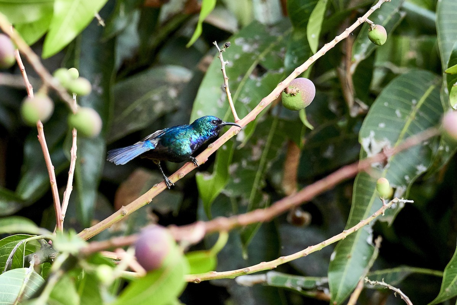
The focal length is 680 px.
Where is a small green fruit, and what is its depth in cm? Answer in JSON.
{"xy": [298, 94], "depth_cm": 44.5}
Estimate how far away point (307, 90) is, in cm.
44.5
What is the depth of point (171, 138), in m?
0.582
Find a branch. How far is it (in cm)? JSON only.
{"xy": [292, 256], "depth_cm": 43.9}
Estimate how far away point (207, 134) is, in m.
0.583
